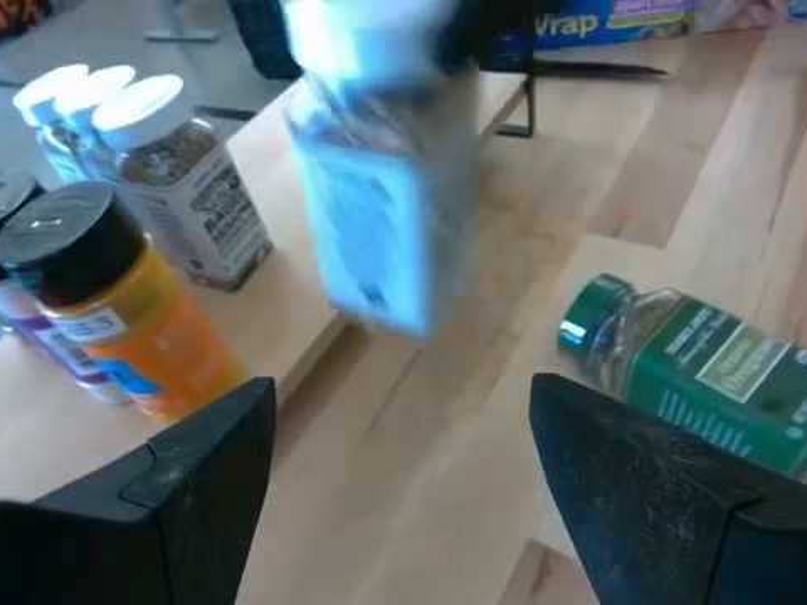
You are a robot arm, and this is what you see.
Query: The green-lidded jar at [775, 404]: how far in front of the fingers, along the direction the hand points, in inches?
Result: 3 in
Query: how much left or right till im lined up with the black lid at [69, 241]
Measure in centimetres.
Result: Left by 10 cm
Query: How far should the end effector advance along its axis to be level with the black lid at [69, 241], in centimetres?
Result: 7 cm
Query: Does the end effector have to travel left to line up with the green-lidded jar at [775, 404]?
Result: No
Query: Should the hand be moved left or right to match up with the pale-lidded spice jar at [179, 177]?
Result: Left
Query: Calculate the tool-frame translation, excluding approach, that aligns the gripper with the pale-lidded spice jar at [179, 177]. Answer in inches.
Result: Left by 4 in, up by 1 in
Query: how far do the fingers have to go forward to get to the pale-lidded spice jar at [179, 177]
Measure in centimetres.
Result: 16 cm
